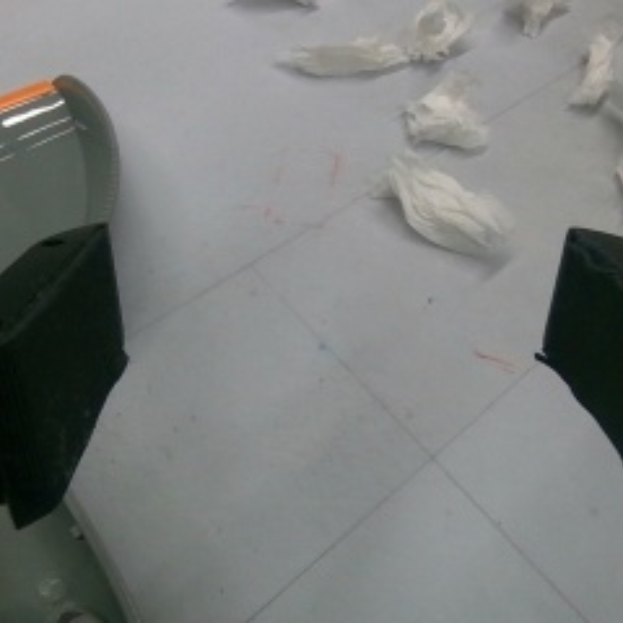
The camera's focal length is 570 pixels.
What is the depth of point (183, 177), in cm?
23.1
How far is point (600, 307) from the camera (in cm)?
8.7
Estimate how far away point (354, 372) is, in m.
0.18
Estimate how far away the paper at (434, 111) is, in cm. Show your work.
Physical span ~ 3.1 cm
Opposite edges: (406, 111), (473, 111)
Span in the image = 473 - 406 = 67 px
Depth = focal length * physical span / span in the image = 570 * 3.1 / 67 = 26.4 cm
